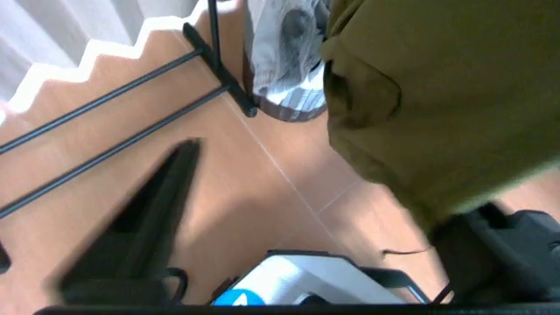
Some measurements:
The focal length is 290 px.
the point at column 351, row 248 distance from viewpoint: 817 millimetres
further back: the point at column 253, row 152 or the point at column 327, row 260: the point at column 253, row 152
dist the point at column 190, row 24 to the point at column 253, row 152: 517 millimetres
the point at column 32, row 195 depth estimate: 733 millimetres
